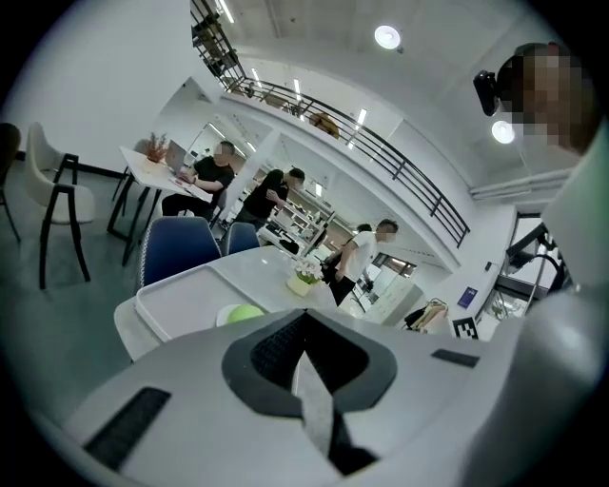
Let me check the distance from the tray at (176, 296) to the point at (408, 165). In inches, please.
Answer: 166.9 inches
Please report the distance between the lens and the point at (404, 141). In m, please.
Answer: 2.699 meters
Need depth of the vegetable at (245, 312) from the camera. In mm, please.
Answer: 315 millimeters
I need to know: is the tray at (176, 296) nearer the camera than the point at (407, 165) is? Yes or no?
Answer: yes
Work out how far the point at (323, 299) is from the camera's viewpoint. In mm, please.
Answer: 897 millimeters
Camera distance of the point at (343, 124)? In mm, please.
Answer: 2778 millimeters
